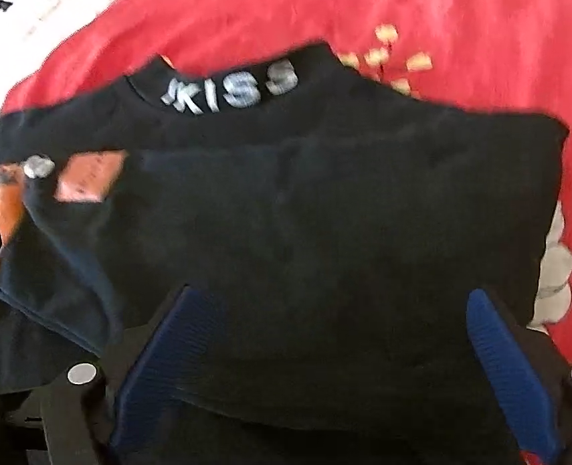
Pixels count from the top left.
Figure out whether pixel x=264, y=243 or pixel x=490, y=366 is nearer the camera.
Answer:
Pixel x=490, y=366
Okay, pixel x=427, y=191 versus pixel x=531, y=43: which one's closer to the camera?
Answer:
Pixel x=427, y=191
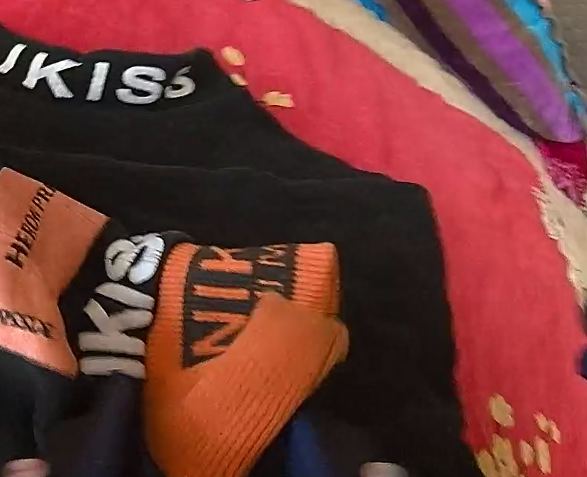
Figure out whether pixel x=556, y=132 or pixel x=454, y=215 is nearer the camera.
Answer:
Pixel x=454, y=215
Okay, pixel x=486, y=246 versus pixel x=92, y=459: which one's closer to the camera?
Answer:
Pixel x=92, y=459
